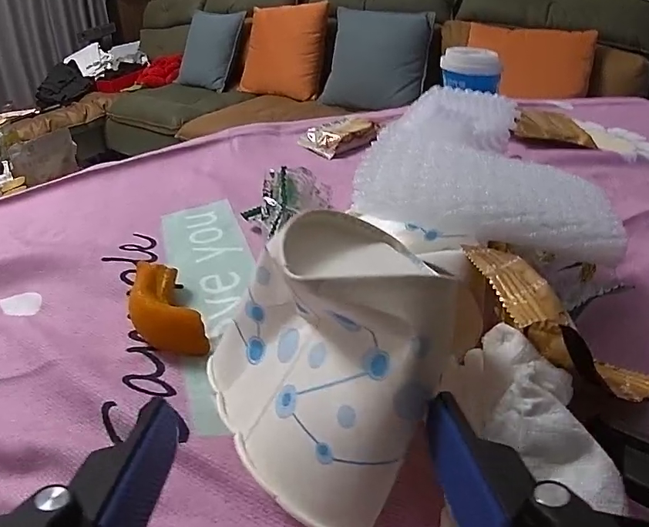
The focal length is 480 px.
The snack wrapper at (339,138) and the white tissue at (528,400): which of them is farther from the lens? Use a full sentence. Comparing the snack wrapper at (339,138) with the white tissue at (528,400), the object at greater depth is the snack wrapper.
The blue cup at (470,72) and the gold foil wrapper at (520,292): which of them is farther from the lens? Use a full sentence. Comparing the blue cup at (470,72) with the gold foil wrapper at (520,292), the object at greater depth is the blue cup.
Point (171,494) and the orange peel at (166,315): which of them is farther from the lens? Use a full sentence. Comparing point (171,494) with the orange peel at (166,315), the object at greater depth is the orange peel at (166,315).
Point (363,101) and point (116,19): which of them is farther from the lens? Use a full sentence. Comparing point (363,101) with point (116,19), the object at greater depth is point (116,19).
Point (553,6) and point (461,10): which of them is farther from the lens? Use a full sentence. Comparing point (553,6) with point (461,10), the object at greater depth is point (461,10).
Point (360,60) and point (257,35): which of them is farther from the lens? Use a full sentence. Comparing point (360,60) with point (257,35), the object at greater depth is point (257,35).
